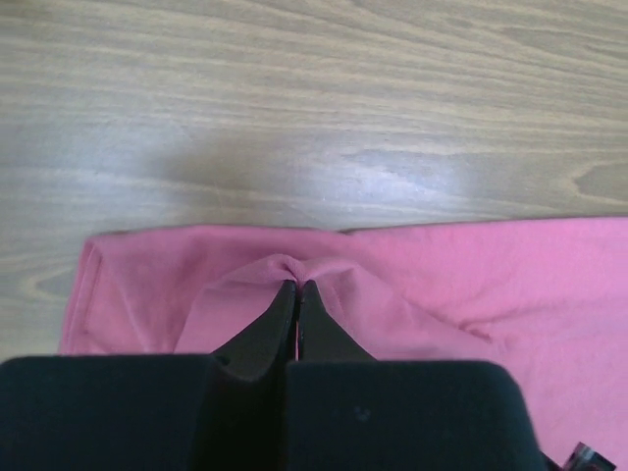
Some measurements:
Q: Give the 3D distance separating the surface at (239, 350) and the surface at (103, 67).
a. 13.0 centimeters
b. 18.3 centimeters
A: b
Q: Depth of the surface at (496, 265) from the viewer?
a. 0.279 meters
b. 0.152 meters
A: a
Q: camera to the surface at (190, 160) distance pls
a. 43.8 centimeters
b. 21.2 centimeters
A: b
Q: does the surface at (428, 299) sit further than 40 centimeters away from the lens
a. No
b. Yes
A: a
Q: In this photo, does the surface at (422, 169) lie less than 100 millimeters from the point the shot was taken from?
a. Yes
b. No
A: b
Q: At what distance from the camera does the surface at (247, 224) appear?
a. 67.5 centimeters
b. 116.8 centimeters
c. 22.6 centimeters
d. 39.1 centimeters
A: c
